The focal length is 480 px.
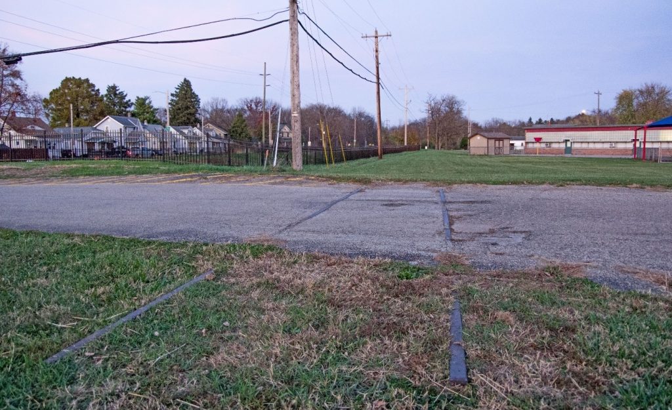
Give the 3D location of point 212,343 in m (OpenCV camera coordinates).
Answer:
(-0.77, 0.87, 2.98)

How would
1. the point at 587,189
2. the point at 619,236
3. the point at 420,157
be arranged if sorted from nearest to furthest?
the point at 619,236 → the point at 587,189 → the point at 420,157

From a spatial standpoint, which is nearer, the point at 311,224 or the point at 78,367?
the point at 78,367

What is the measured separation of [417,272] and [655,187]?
35.1 feet

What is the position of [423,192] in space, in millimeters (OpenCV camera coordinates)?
(2194, -312, 11945)

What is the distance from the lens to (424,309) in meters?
3.49

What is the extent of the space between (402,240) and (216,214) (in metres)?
3.67

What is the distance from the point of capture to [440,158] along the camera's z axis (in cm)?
4309

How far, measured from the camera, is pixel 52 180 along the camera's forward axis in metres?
17.2

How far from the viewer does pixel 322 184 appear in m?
14.1

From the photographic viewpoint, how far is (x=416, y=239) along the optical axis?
20.2ft

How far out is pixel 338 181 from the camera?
14961 mm

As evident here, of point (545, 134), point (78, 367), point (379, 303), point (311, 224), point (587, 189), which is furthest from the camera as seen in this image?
point (545, 134)

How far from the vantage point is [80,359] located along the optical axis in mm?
2807

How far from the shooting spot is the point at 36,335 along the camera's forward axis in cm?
317

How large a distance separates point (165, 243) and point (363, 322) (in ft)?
11.2

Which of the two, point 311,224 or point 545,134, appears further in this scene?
point 545,134

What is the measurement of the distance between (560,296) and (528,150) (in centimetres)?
6852

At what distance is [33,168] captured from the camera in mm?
22031

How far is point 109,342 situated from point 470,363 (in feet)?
7.29

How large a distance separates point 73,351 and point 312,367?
4.88 ft

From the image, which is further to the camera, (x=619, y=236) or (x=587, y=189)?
(x=587, y=189)

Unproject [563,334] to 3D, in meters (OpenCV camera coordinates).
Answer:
(1.44, 0.82, 3.02)
